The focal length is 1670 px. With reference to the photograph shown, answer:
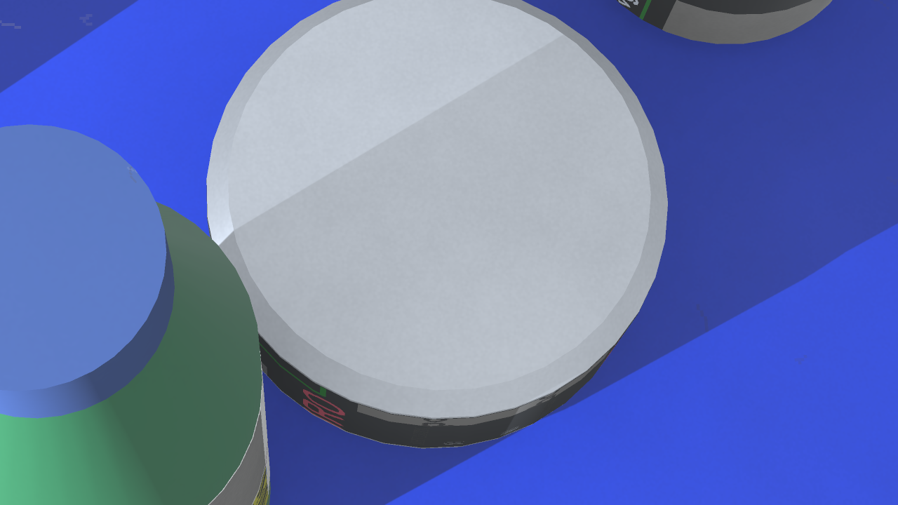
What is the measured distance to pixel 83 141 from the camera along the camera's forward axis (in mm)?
183

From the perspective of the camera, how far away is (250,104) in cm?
30.5

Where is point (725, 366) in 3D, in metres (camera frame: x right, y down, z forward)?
(0.055, 0.023, 0.334)

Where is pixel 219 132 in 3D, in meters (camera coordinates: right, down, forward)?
(-0.042, -0.022, 0.306)

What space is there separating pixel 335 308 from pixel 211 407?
0.278 ft

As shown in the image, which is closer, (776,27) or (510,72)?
(510,72)

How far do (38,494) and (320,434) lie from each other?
12.1 centimetres

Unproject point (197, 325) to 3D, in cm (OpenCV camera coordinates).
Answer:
(-3.1, 0.9, 20.4)

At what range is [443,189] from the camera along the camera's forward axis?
0.303 m

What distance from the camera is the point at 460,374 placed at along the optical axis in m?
0.292

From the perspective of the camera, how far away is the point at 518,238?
0.301 m

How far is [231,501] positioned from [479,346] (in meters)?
0.065

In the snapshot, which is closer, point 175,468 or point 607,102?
point 175,468

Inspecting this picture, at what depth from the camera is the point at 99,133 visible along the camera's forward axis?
33.8 centimetres

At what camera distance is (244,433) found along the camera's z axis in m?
0.223

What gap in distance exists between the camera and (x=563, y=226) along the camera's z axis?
30.3 centimetres

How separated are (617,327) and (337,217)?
54mm

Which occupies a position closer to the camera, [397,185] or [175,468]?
[175,468]

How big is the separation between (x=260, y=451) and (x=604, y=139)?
0.307 ft

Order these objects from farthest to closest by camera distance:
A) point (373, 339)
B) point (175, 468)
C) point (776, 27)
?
point (776, 27) > point (373, 339) > point (175, 468)

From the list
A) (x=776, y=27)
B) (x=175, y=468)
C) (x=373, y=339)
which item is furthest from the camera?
(x=776, y=27)

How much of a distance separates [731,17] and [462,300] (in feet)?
0.290

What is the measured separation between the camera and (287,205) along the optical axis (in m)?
0.299
